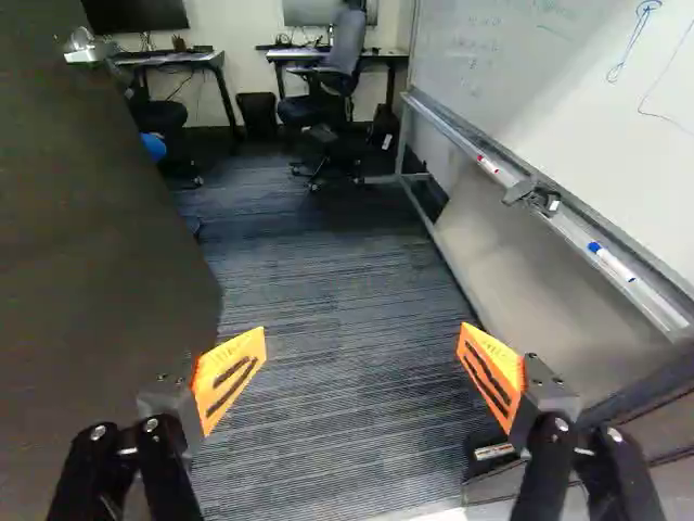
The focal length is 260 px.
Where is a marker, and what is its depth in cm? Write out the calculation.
Pixel: (622, 271)
Edges: (590, 243), (634, 281)
Size in the image = √((634 − 590)² + (281 − 243)²) = 58 px
Actual size ≈ 11.6 cm
Distance from the camera = focal length × actual size / size in the image = 260 × 11.6 / 58 = 52.0 cm
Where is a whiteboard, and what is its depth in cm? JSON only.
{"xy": [579, 84], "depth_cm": 61.2}
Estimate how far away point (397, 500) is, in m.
0.778
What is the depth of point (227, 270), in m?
1.429
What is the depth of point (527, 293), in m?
0.979
